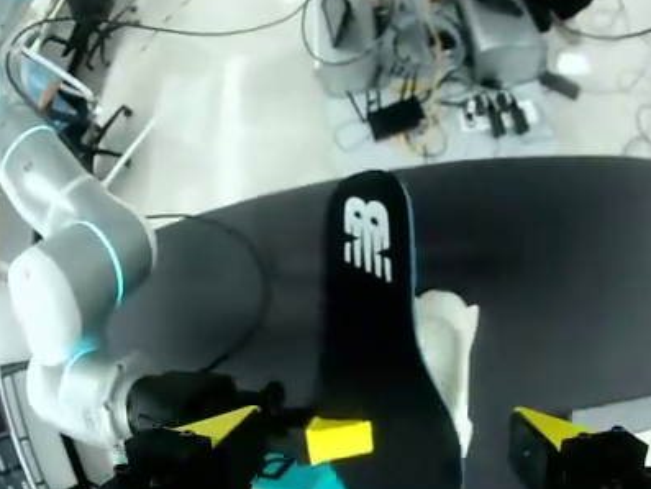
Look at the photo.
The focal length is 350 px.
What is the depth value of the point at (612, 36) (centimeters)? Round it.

approx. 96 cm

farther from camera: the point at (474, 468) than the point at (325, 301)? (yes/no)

yes

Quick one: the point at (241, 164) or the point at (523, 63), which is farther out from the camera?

the point at (241, 164)

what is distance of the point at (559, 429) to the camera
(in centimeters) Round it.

approx. 6 cm

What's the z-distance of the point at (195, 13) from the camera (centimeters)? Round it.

approx. 187 cm

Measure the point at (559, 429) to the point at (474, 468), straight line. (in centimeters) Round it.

approx. 46 cm

